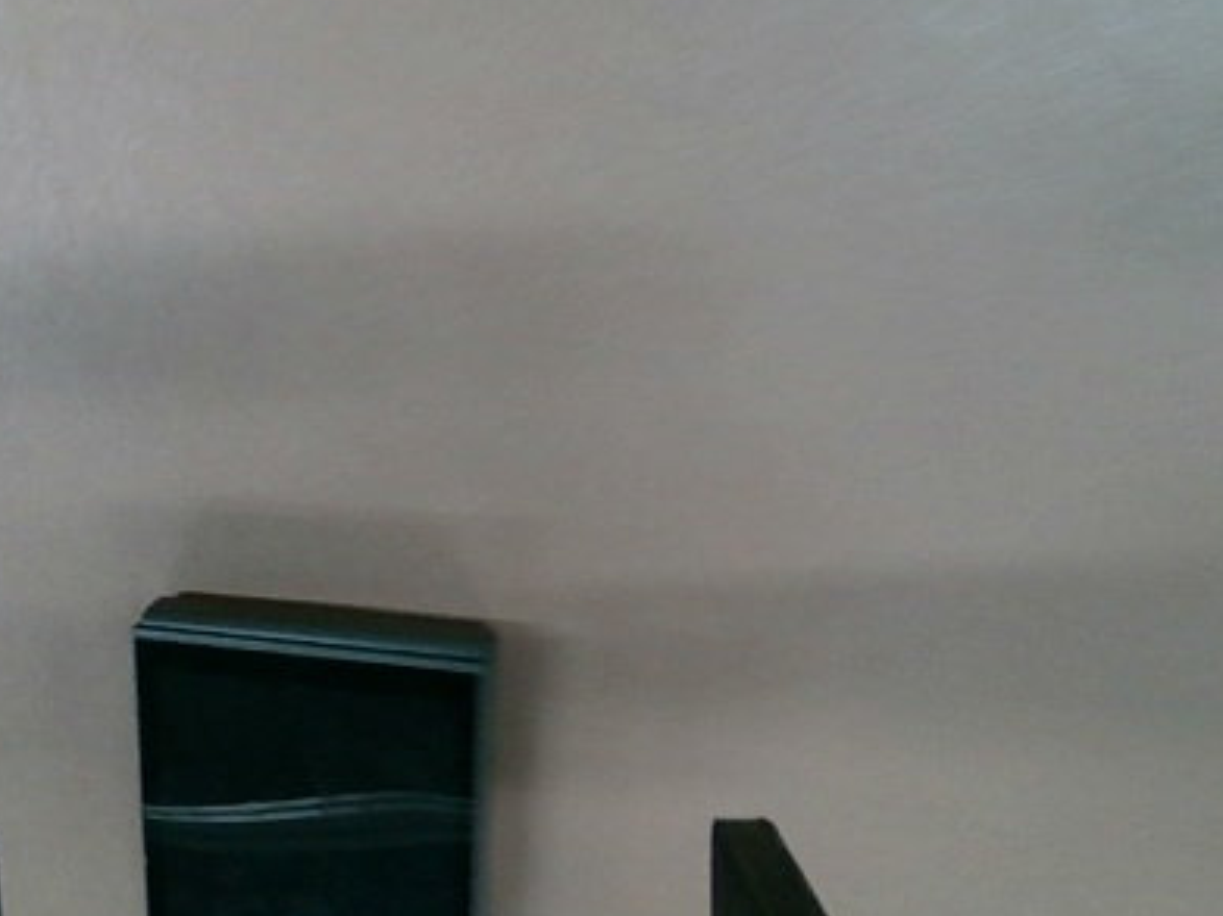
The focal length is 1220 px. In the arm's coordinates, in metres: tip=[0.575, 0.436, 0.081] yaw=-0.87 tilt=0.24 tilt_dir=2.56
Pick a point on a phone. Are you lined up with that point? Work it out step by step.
Phone: at (314, 795)
Where the gripper would land: (452, 663)
Offset right in the image: about -0.029 m
Offset up in the image: about -0.031 m
Image right, in the arm's axes = (cos(yaw), sin(yaw)) = (cos(-0.87), sin(-0.87)) = (0.645, -0.764)
Image up, in the arm's axes = (-sin(yaw), cos(yaw)) = (0.764, 0.645)
Move = offset right * image right + offset up * image up = -0.029 * (0.645, -0.764) + (-0.031) * (0.764, 0.645) = (-0.042, 0.002) m
New position = tip + move = (0.575, 0.436) + (-0.042, 0.002) = (0.533, 0.438) m
Distance to move = sqrt((-0.042)^2 + 0.002^2) = 0.042 m
Lined up (within 0.02 m)? 0.042 >= 0.02, so no
